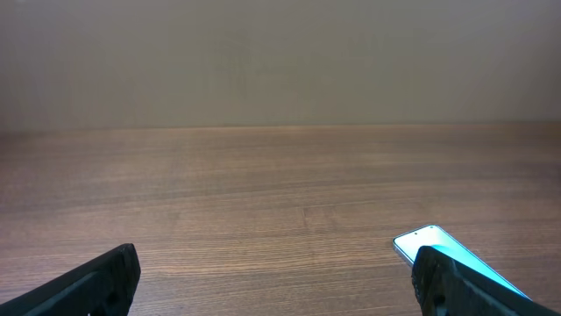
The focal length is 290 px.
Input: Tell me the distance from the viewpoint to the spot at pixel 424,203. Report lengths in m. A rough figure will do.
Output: I'd estimate 0.40 metres.
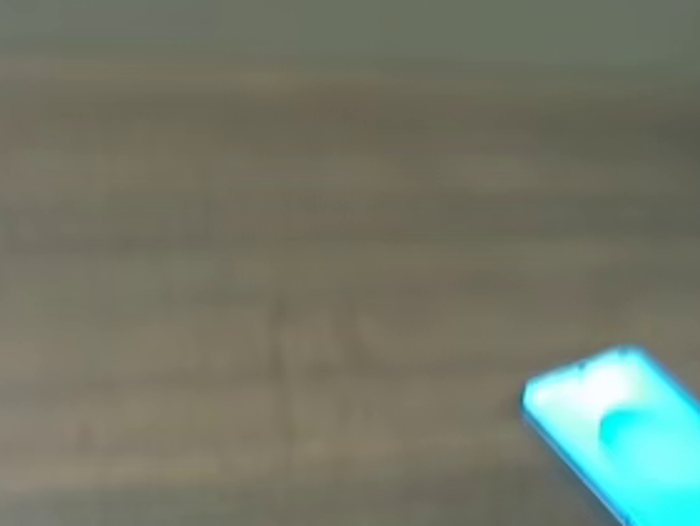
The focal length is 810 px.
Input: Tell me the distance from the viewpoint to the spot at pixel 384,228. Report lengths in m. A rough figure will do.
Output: I'd estimate 0.44 metres.
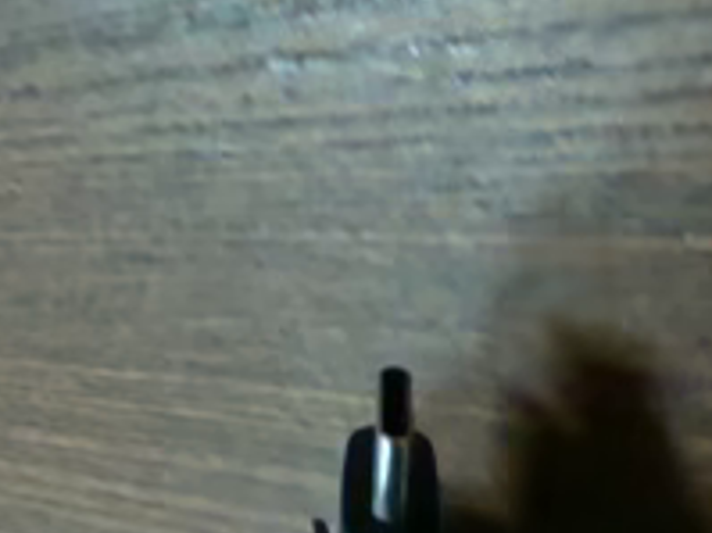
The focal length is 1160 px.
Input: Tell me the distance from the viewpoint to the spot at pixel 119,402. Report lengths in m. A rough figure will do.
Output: I'd estimate 0.12 metres.
